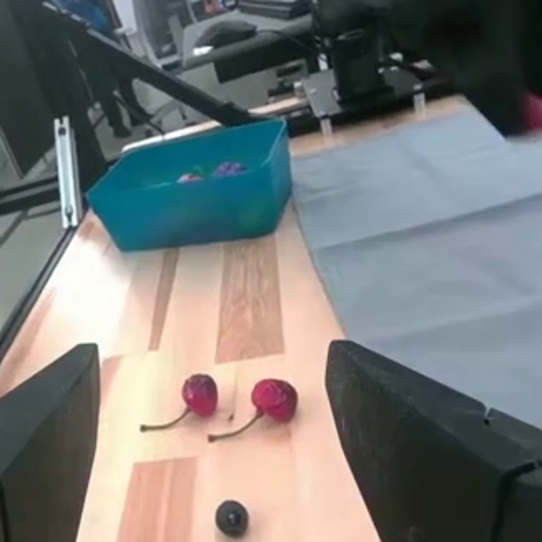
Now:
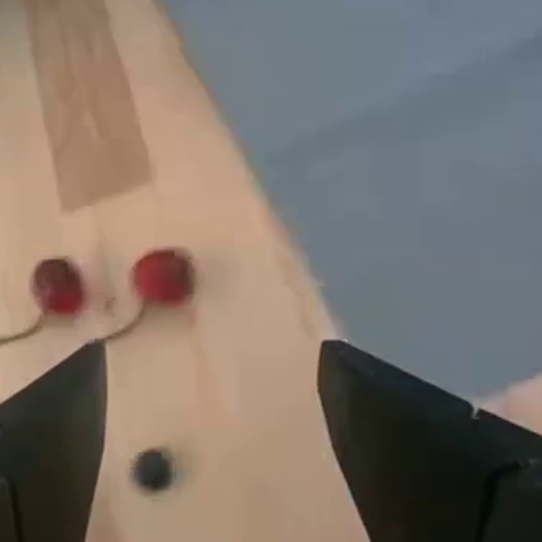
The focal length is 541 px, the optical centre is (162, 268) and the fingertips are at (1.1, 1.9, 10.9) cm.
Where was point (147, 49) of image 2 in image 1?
[298, 286]
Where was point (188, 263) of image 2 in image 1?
[293, 396]
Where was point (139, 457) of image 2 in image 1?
[220, 506]
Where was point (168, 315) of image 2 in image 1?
[272, 427]
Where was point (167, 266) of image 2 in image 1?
[275, 389]
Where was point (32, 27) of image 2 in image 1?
[226, 268]
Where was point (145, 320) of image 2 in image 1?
[254, 425]
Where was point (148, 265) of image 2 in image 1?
[262, 386]
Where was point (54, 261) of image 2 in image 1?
[198, 376]
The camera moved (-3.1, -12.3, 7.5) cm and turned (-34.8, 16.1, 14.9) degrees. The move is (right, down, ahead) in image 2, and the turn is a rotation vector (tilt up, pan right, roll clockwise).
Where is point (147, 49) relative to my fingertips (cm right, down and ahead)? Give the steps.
In image 1: (298, 286)
Lens distortion: small
Corrected for the turn = (298, 286) rotated by (34.8, -16.1, -14.9) degrees = (102, -98)
Parallax in y = -98 - 49 = -147 px
Pixels from centre = -98 - 268 = -366 px
Depth = (focal length × move down - pixels from centre × move ahead) / parallax = (541 × (-12.3) - (-366) × 7.5) / (-147) = (-6654.3 - (-2745)) / (-147) = -3909.3 / (-147) = 26.6 cm
Right of the camera = (x - centre x) × depth / focal length = (147 - 162) × 26.6 / 541 = -0.7 cm
Down from the camera = (y - centre y) × depth / focal length = (49 - 268) × 26.6 / 541 = -10.8 cm
From the fingertips = (right, down, depth) - fingertips = (-0.7, -10.8, 26.6) - (1.1, 1.9, 10.9) = (-1.8, -12.7, 15.7) cm
If I closed now, would that point be between the fingertips? no
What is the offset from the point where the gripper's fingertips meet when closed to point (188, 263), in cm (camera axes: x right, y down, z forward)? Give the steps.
In image 1: (293, 396)
Lens distortion: small
Corrected for the turn = (293, 396) rotated by (34.8, -16.1, -14.9) degrees = (122, 38)
Parallax in y = 38 - 263 = -225 px
Pixels from centre = 38 - 268 = -230 px
Depth = (focal length × move down - pixels from centre × move ahead) / parallax = (541 × (-12.3) - (-230) × 7.5) / (-225) = (-6654.3 - (-1725)) / (-225) = -4929.3 / (-225) = 21.9 cm
Right of the camera = (x - centre x) × depth / focal length = (188 - 162) × 21.9 / 541 = 1.1 cm
Down from the camera = (y - centre y) × depth / focal length = (263 - 268) × 21.9 / 541 = -0.2 cm
From the fingertips = (right, down, depth) - fingertips = (1.1, -0.2, 21.9) - (1.1, 1.9, 10.9) = (0.0, -2.1, 11.0) cm
If I closed now, would that point be between the fingertips? no
